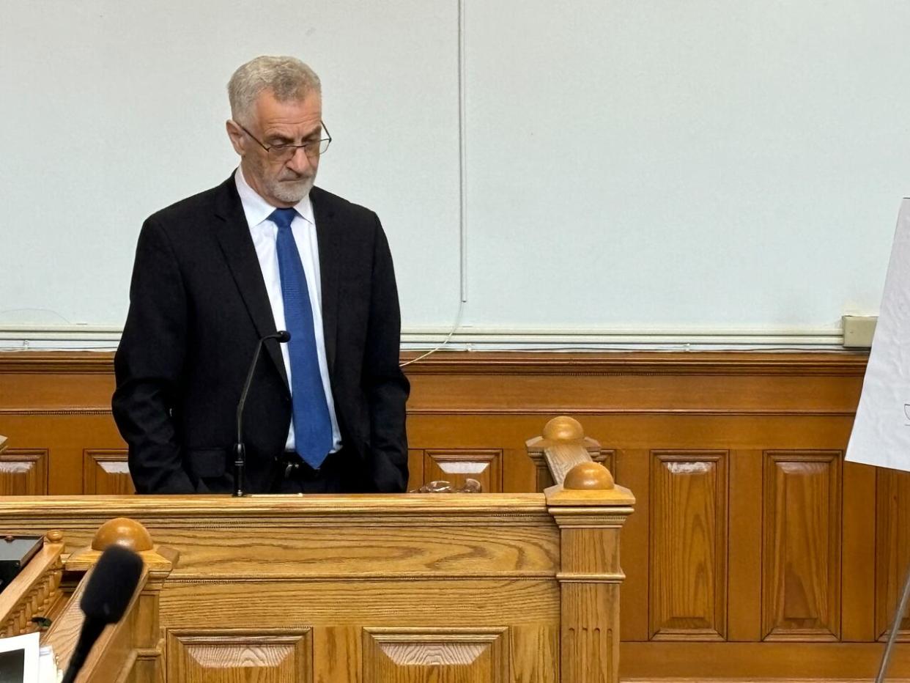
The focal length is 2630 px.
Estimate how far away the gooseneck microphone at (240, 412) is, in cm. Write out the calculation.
Edges: (281, 330), (233, 494)
Real span across the view: about 33.2 cm
Span in pixels = sqrt((281 - 233)^2 + (494 - 330)^2) = 171 px
Distance = focal length * real span / span in pixels = 2630 * 33.2 / 171 = 510.6 cm
